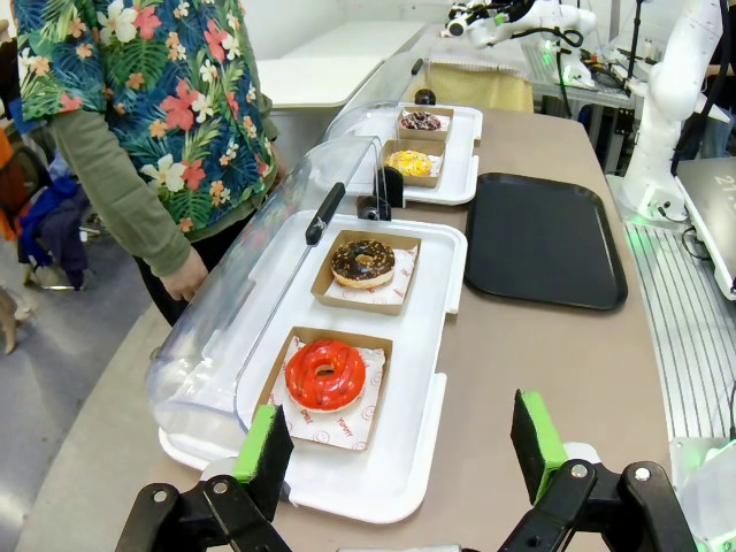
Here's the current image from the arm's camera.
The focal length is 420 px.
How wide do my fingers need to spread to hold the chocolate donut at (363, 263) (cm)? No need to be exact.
Around 9cm
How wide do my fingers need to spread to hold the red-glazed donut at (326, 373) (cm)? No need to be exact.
Around 9cm
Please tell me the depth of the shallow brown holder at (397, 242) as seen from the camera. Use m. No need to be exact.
Around 0.64m
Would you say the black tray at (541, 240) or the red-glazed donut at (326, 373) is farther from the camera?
The black tray
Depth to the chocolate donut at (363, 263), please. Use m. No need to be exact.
Around 0.60m
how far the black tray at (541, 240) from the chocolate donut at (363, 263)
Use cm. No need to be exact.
Around 30cm
